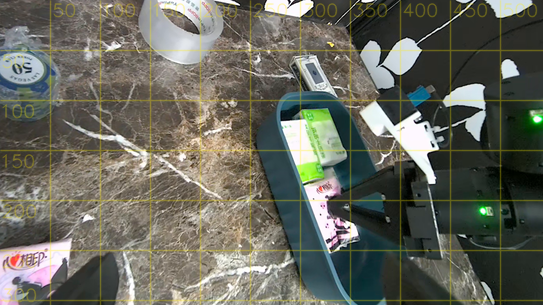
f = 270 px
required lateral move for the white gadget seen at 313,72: right
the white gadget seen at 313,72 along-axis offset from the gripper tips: 16 inches
